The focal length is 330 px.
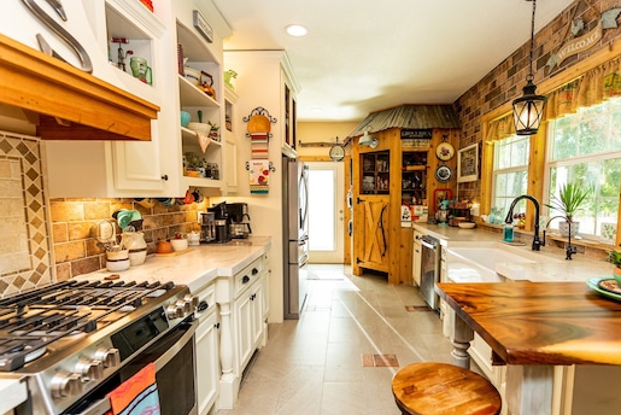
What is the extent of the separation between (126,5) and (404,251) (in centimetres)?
434

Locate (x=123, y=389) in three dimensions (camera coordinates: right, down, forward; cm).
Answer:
(-55, 54, 98)

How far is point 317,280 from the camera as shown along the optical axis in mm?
5162

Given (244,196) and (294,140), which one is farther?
(294,140)

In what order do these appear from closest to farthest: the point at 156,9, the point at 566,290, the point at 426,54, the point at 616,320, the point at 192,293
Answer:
the point at 616,320 < the point at 566,290 < the point at 192,293 < the point at 156,9 < the point at 426,54

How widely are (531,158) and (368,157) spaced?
293cm

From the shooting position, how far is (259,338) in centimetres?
268

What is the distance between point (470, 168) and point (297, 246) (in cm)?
263

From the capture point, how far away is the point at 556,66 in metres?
2.58

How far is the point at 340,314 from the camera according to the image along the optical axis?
363 centimetres

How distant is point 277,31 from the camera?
302cm

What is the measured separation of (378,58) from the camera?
350cm

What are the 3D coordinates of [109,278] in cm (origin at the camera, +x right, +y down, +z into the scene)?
(-95, 34, 161)

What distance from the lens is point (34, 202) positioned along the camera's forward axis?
4.96ft

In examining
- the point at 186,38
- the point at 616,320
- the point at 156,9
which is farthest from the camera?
the point at 186,38

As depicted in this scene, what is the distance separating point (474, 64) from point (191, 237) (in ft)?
11.2

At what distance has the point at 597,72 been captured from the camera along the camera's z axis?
2127 mm

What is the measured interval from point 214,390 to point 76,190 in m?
1.28

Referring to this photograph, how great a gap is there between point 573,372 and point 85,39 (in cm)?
230

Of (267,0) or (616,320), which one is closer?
(616,320)

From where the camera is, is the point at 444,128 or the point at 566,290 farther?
the point at 444,128

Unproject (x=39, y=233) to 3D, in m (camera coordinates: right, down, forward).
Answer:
(-1.18, 0.12, 1.52)

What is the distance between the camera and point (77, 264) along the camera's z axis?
1721 millimetres
